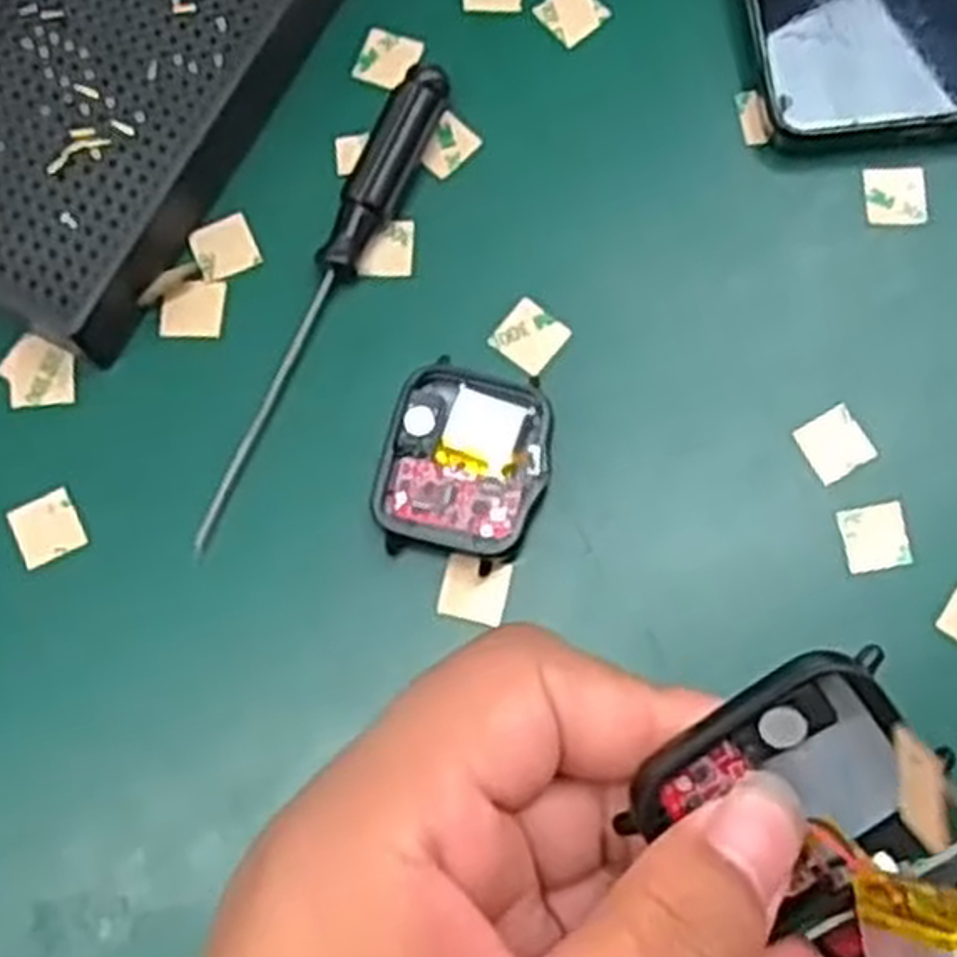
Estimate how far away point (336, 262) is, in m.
0.30
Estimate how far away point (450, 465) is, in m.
0.29
